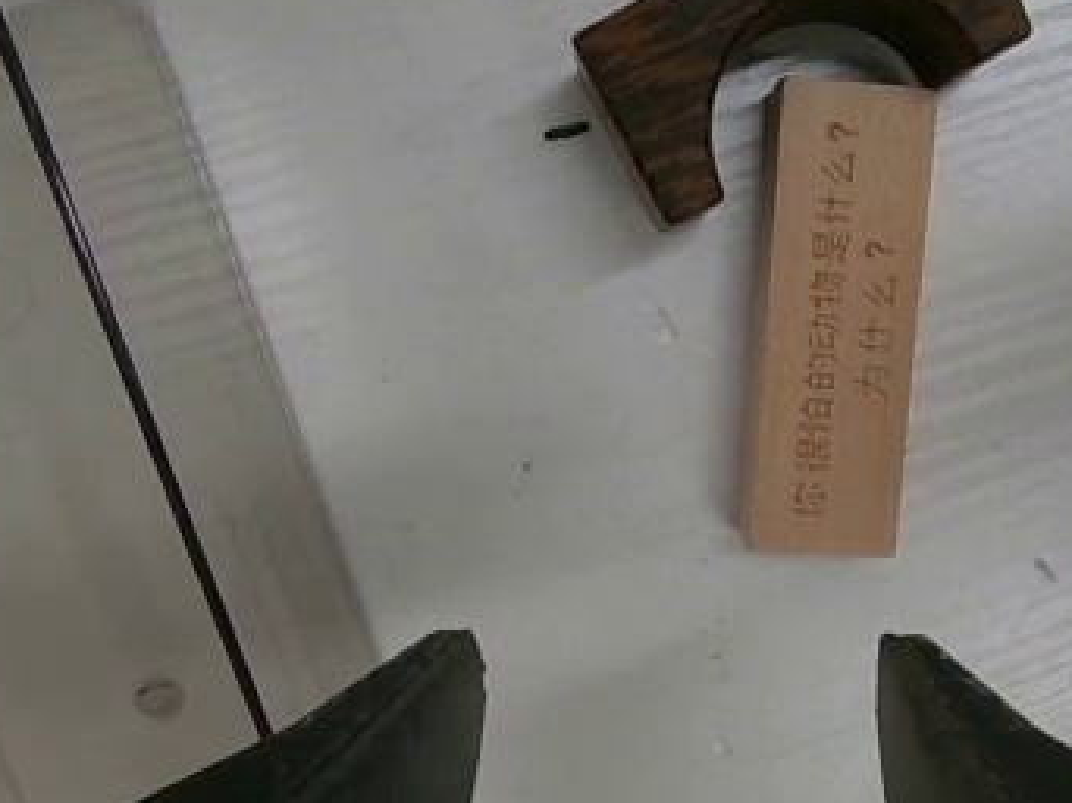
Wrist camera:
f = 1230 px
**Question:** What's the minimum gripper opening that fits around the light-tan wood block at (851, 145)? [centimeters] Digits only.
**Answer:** 2.5

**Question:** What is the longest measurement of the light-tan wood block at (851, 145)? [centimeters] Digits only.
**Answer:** 7.4

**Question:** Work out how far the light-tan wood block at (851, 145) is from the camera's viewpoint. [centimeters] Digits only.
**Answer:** 19.0

